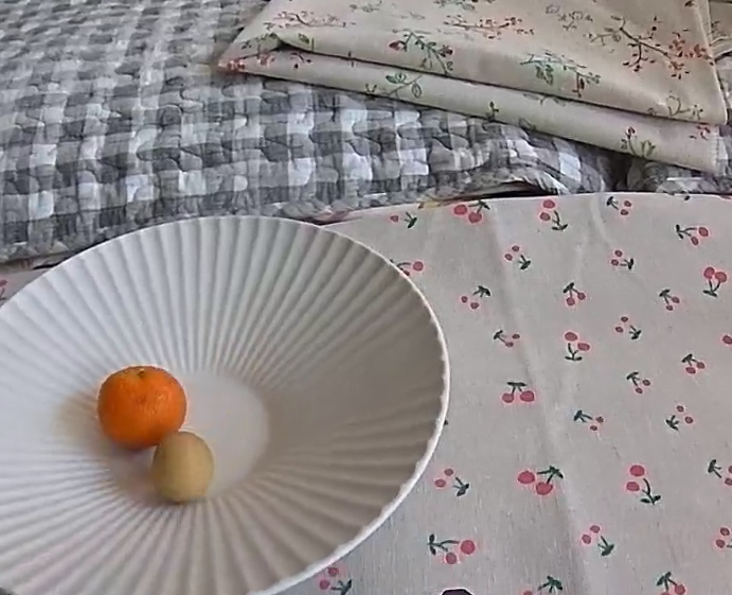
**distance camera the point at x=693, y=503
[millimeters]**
289 mm

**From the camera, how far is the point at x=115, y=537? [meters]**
0.271 m

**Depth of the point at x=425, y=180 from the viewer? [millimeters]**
426 mm

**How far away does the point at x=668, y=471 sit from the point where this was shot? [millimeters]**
302 mm

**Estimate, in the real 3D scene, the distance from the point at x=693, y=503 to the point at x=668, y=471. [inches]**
0.7 in

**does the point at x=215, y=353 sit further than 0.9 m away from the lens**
No

